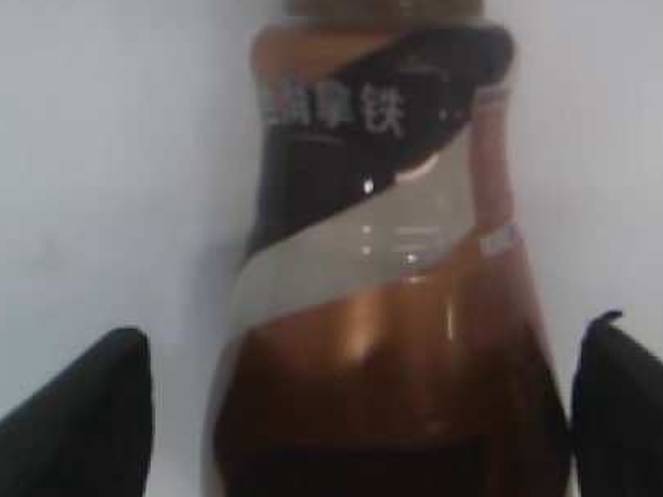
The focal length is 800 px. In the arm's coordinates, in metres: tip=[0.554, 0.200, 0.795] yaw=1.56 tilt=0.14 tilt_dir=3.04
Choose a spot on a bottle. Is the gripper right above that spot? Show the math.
Bottle: pixel (388, 435)
Spot straight below the gripper: (363, 384)
Gap right in the picture ≈ 0.003 m
Gap up in the picture ≈ 0.003 m
Picture right, in the arm's axes = (cos(yaw), sin(yaw)) = (cos(1.56), sin(1.56)) = (0.011, 1.000)
Picture up, in the arm's axes = (-sin(yaw), cos(yaw)) = (-1.000, 0.011)
Move = gap right · picture right + gap up · picture up = 0.003 · (0.011, 1.000) + 0.003 · (-1.000, 0.011) = (-0.003, 0.003) m
Goal = tip + move = (0.554, 0.200) + (-0.003, 0.003) = (0.551, 0.203) m
Length of the move = √((-0.003)² + 0.003²) = 0.004 m
Lined up (within 0.02 m)? 0.004 < 0.02, so yes
